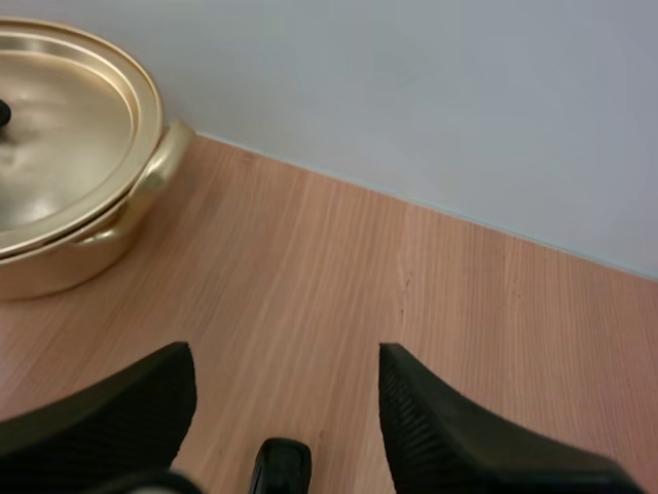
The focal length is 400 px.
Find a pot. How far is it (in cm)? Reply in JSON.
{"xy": [87, 159], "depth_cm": 20.2}
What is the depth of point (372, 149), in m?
0.291
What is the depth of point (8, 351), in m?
0.213
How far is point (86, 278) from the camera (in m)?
0.237
